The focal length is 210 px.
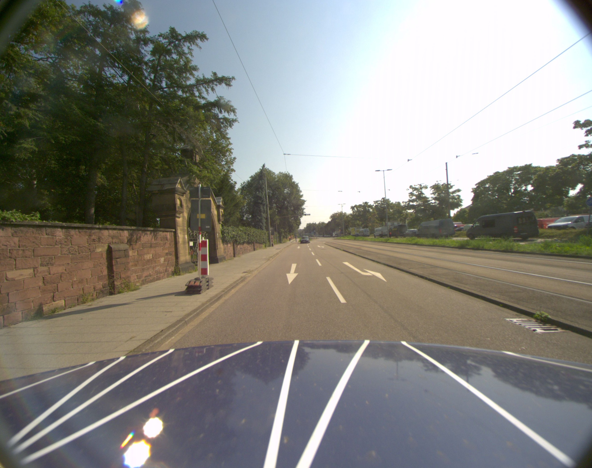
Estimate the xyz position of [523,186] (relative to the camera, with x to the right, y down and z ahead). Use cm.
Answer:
(4438, -981, 4069)

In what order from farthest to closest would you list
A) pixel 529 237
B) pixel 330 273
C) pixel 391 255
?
1. pixel 529 237
2. pixel 391 255
3. pixel 330 273

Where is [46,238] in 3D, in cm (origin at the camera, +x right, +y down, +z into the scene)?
(-532, 5, 441)

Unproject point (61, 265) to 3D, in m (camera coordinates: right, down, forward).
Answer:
(-5.26, 0.65, 4.64)

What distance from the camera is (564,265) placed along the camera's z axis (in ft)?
26.2

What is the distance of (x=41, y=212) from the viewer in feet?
56.3

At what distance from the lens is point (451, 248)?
49.7 ft

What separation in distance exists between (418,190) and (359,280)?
35.7 metres

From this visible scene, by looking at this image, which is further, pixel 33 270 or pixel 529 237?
pixel 529 237

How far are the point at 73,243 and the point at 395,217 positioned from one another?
158 feet

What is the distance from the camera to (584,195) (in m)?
16.8

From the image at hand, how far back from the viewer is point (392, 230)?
43.0 meters

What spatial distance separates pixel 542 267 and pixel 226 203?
16031mm

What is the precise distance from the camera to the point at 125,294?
603 cm

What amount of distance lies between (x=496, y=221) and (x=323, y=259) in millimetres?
18122

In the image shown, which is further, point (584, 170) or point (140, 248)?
point (584, 170)

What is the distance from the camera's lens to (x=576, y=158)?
676 inches

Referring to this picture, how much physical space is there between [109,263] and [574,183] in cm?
2965

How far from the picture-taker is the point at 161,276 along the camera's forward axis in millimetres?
7864

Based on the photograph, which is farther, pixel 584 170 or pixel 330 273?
pixel 584 170

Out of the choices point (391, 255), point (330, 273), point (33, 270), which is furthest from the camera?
point (391, 255)

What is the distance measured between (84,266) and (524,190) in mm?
63282

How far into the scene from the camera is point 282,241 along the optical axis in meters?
50.1
